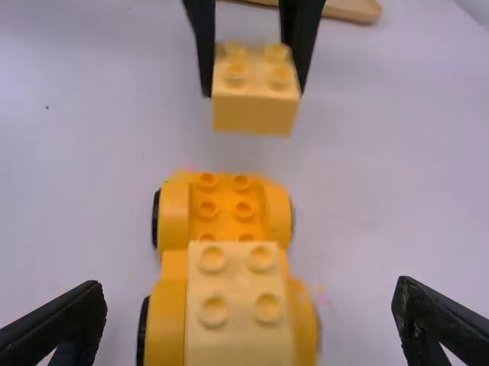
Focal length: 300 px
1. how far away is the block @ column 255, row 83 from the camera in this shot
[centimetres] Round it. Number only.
11
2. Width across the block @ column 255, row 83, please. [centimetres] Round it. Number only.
3
